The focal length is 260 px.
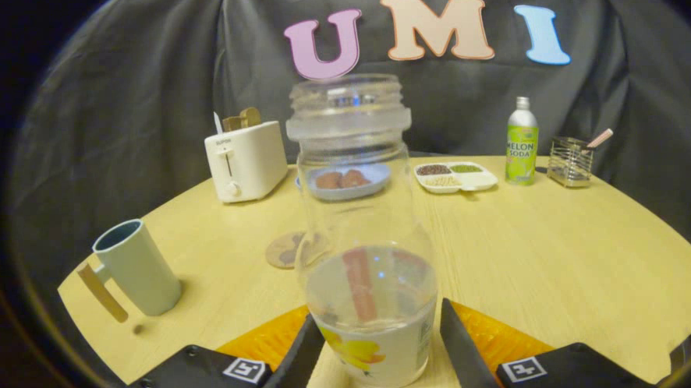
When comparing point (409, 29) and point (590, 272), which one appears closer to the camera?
point (590, 272)

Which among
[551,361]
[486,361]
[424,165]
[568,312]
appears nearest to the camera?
[551,361]

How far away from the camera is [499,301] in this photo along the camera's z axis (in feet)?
0.569

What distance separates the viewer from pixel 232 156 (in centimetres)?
48.3

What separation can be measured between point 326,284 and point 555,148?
1.687ft

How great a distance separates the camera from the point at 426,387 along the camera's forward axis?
0.118m

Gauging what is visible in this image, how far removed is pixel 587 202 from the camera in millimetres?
280

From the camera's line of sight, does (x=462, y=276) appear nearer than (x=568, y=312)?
No

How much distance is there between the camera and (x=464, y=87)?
2.130ft

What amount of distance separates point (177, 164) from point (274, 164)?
0.501 metres

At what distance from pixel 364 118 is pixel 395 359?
123 mm

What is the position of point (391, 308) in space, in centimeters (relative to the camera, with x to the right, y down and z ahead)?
(1.6, 5.0, 8.7)

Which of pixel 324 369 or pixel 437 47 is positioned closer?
pixel 324 369

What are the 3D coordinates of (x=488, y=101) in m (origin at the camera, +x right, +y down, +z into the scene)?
(0.416, -0.332, 0.637)

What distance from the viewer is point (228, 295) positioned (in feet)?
0.782

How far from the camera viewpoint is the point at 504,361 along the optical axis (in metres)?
0.064

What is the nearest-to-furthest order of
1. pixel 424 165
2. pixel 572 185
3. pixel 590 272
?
1. pixel 590 272
2. pixel 572 185
3. pixel 424 165

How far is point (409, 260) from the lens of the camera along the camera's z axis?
0.295ft

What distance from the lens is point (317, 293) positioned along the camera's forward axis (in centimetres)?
9.3

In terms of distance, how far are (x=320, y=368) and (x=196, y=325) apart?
14.6cm

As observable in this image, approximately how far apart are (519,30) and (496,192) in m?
0.637

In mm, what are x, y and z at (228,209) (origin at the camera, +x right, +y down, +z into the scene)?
(-249, 33, 502)

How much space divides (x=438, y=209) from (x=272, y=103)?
0.842 meters
